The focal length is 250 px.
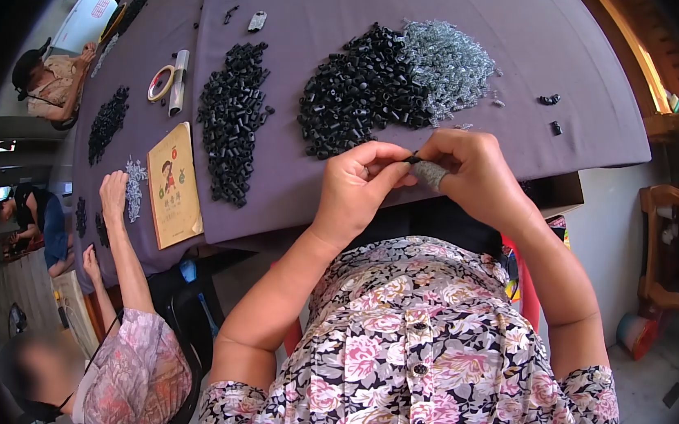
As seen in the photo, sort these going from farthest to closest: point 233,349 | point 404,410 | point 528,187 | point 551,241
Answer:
point 528,187 > point 233,349 > point 551,241 > point 404,410

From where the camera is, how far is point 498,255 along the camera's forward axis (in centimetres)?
36.2

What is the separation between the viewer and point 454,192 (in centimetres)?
21.6

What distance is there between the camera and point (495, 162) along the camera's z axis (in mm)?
185

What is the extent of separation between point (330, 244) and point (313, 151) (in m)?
0.130

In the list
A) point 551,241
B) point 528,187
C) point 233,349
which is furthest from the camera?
point 528,187

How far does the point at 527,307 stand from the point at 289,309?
1.195 ft

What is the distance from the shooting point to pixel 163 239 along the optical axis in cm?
40.2

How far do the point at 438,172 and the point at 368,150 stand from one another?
72mm

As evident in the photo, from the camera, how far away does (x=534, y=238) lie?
0.185m

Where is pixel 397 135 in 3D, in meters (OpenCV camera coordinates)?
(0.072, -0.099, 0.302)

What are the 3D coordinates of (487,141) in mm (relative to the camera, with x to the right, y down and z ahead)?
(129, -66, 189)

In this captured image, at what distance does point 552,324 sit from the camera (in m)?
0.219

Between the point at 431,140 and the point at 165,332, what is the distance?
0.723 m

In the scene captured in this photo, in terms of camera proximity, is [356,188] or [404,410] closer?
[404,410]

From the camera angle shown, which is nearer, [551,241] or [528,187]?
[551,241]

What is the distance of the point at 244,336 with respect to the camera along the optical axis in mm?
266

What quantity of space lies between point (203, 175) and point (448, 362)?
41.0cm

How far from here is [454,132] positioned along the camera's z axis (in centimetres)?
20.4

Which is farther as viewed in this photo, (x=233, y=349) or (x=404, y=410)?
(x=233, y=349)

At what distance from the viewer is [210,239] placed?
362 millimetres

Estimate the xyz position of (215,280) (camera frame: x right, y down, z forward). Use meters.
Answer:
(-0.388, 0.205, 0.693)

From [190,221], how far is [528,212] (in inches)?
18.69
